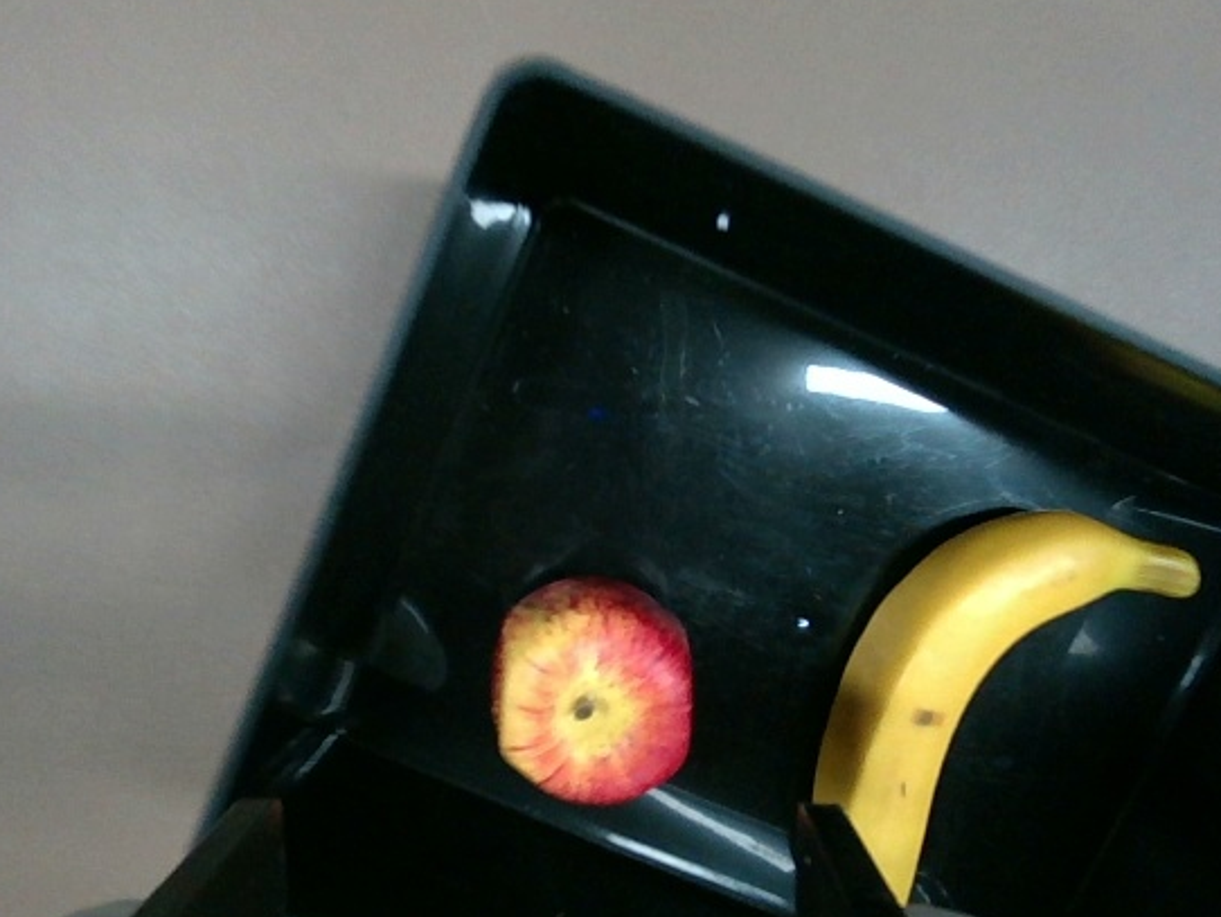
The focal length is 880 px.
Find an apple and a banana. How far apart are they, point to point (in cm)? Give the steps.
Apple: at (591, 668), depth ≈ 26.8 cm
Banana: at (1021, 568), depth ≈ 29.5 cm
Offset in the image plane ≈ 14.9 cm
Depth offset = 29.5 - 26.8 = 2.7 cm
Straight-line distance = √(offset in the image plane² + depth offset²) = √(14.9² + 2.7²) = 15.1 cm
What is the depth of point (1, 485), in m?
0.33
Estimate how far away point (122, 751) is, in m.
0.34
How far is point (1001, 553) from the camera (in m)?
0.30
